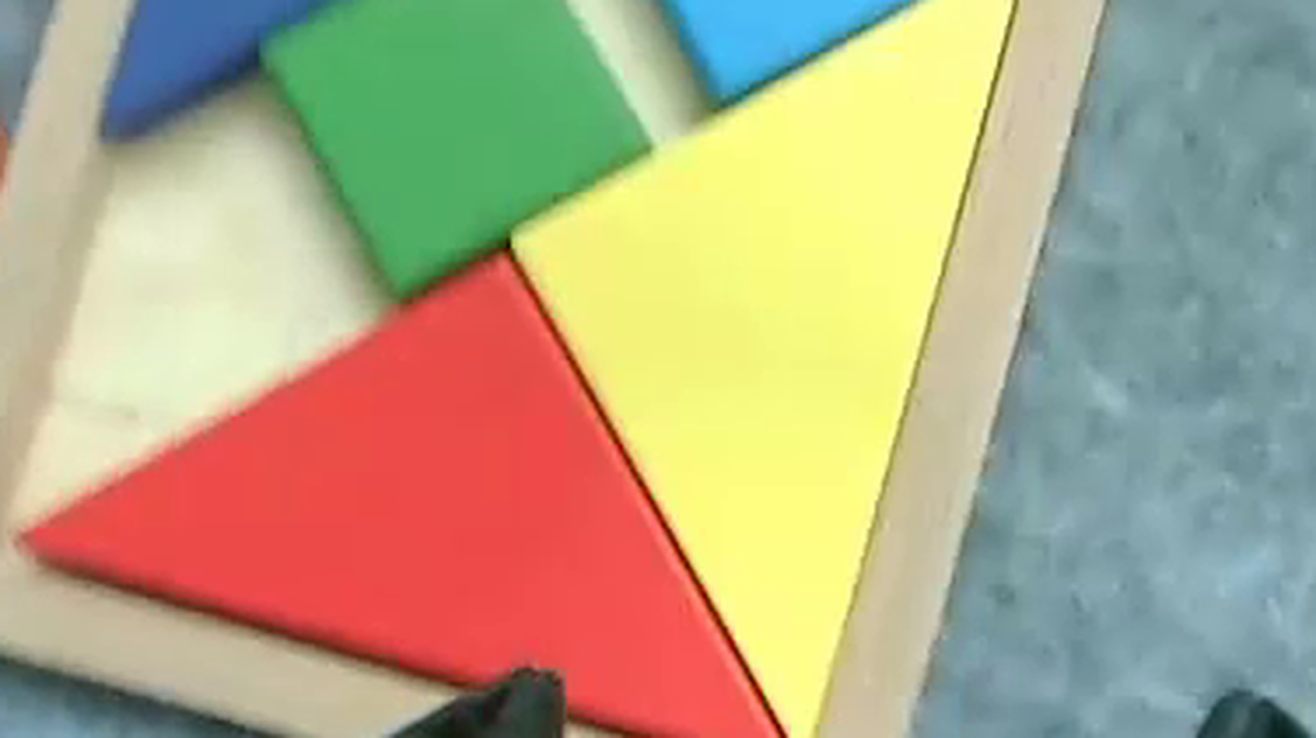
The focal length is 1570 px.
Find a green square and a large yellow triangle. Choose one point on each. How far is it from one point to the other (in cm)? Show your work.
Green square: at (456, 99), depth: about 18.5 cm
Large yellow triangle: at (799, 327), depth: about 18.0 cm
Offset across the image: about 4.8 cm
Depth offset = 18.5 - 18.0 = 0.5 cm
Straight-line distance = sqrt(offset across the image^2 + depth offset^2) = sqrt(4.8^2 + 0.5^2) = 4.8 cm
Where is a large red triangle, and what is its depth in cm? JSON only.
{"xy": [432, 526], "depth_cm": 18.1}
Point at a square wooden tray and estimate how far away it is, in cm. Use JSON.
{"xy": [957, 421], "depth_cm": 17.8}
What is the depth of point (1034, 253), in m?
0.179
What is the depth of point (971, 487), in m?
0.178
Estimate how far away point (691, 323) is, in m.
0.181
